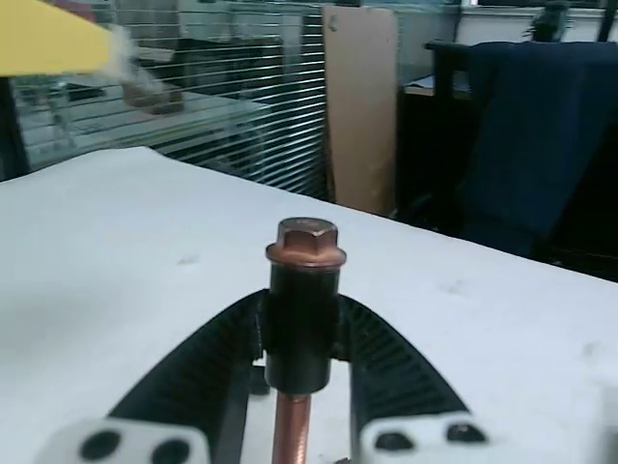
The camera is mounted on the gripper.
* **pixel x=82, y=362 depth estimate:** 29.3 cm.
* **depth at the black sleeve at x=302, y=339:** 12.0 cm.
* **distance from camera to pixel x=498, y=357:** 30.4 cm.
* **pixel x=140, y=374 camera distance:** 28.5 cm.
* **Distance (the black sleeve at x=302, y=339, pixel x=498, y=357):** 23.2 cm.
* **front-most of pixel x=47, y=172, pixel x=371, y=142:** Pixel x=47, y=172.
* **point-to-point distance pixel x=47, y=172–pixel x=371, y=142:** 101.2 cm.
